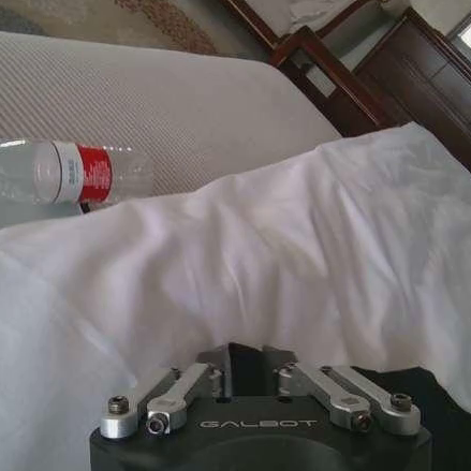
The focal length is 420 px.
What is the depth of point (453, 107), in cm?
256.4
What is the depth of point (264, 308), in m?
0.268
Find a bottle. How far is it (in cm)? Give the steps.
Location: (35, 172)
Opposite edges: (45, 203), (48, 140)
Span in the image = √((48 − 45)² + (203 − 140)²) = 63 px
True span ≈ 6.2 cm
Depth = focal length × true span ÷ span in the image = 420 × 6.2 ÷ 63 = 41.3 cm
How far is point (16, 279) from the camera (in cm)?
17.5
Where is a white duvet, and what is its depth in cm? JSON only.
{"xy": [361, 251], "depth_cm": 44.2}
